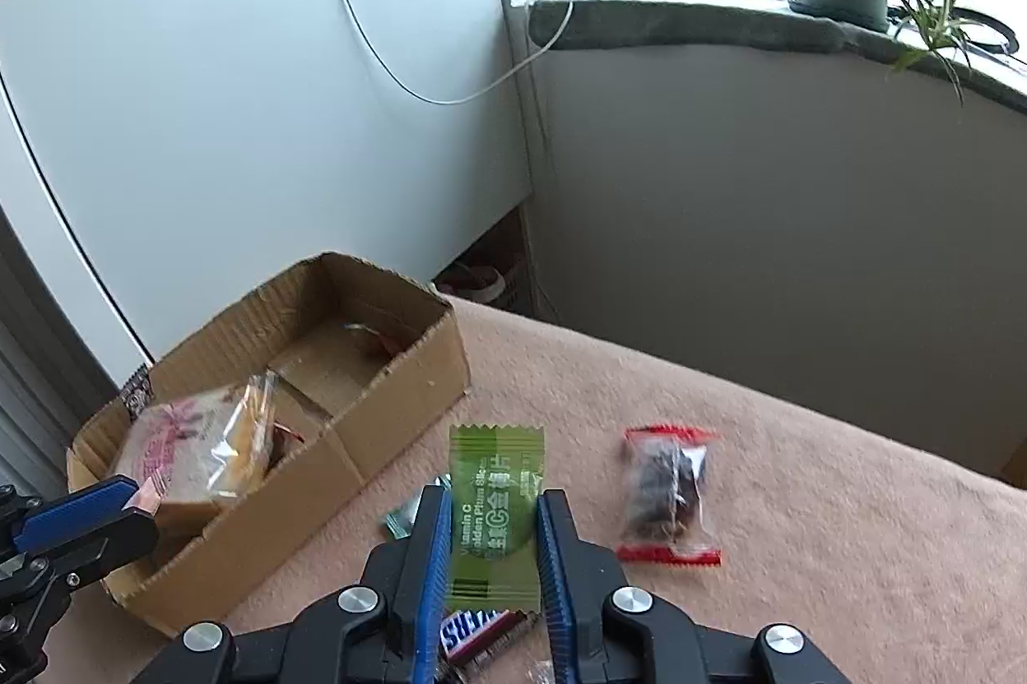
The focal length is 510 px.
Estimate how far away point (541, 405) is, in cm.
31.0
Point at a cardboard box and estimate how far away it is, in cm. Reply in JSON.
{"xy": [358, 409], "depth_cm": 25.4}
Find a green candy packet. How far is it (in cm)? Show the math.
Position in the image: (494, 465)
Endpoints: (492, 609), (497, 427)
Size in the image = √((497 - 492)² + (609 - 427)²) = 182 px
Actual size ≈ 4.6 cm
Distance = focal length · actual size / size in the image = 510 · 4.6 / 182 = 12.9 cm
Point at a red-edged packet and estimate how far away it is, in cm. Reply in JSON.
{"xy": [669, 529], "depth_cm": 22.2}
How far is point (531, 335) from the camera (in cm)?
35.7
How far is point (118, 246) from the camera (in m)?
0.317
